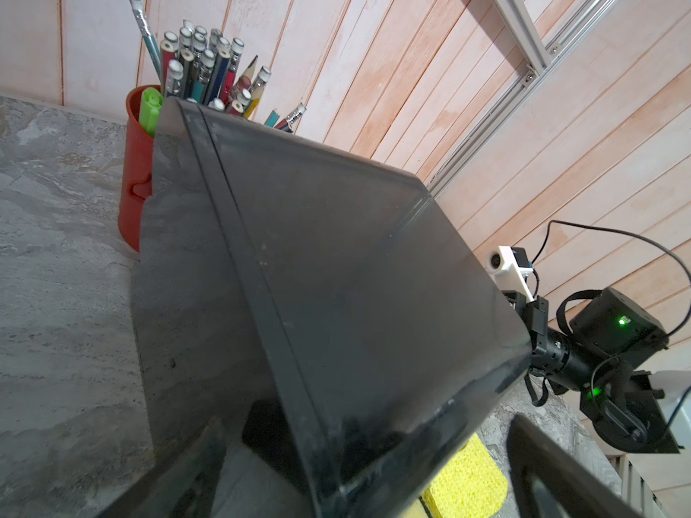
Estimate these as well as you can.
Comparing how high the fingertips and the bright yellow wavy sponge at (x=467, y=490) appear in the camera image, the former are higher.
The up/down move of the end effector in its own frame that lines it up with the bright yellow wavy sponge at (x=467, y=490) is 239 millimetres down.
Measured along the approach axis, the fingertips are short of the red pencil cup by 158 millimetres.
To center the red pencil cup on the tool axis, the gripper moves 171 millimetres left and 40 millimetres up.
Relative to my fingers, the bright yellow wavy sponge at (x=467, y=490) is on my right.
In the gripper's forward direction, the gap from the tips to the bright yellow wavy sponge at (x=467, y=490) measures 105 millimetres.
